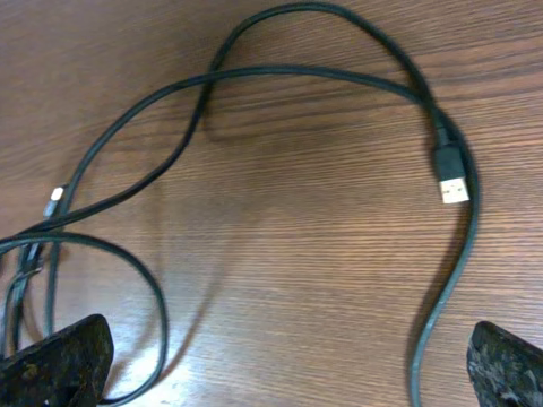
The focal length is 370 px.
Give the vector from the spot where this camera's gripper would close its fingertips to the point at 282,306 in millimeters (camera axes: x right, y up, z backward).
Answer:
(2, -33, -146)

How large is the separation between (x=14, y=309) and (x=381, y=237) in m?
0.355

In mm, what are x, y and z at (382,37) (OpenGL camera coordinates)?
(67, 99, -214)

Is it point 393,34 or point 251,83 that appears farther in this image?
point 251,83

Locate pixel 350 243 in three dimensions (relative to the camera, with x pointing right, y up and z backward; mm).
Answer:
(48, -24, -222)

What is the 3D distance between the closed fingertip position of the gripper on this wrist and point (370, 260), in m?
0.132

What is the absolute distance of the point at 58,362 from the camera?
7.6 cm

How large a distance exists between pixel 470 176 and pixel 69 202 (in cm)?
31.6

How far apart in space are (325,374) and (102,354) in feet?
0.551

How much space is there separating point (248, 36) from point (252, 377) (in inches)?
9.28

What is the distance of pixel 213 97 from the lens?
0.271 meters

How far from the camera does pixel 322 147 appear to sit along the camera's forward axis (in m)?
0.232

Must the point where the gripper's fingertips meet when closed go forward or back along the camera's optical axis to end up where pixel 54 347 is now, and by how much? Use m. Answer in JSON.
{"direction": "back", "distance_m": 0.019}

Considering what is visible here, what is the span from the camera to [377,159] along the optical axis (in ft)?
0.708

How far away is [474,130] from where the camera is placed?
192 mm

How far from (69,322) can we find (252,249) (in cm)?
20.0

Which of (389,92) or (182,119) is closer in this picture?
(389,92)

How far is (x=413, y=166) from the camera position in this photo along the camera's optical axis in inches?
8.12

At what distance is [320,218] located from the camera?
231mm

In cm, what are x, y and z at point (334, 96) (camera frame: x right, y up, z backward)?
(4.0, 6.7, -22.9)

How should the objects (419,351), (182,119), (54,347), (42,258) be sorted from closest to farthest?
(54,347), (419,351), (182,119), (42,258)

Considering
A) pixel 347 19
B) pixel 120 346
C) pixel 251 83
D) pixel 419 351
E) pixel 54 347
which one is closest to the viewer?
pixel 54 347

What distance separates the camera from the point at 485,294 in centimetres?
18.7

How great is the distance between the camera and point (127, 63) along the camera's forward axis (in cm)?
31.3

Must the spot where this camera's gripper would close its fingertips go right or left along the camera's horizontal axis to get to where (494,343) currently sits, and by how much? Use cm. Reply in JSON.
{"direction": "right", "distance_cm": 4.6}

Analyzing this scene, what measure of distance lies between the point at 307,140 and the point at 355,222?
61mm

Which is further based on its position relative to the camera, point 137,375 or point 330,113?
point 137,375
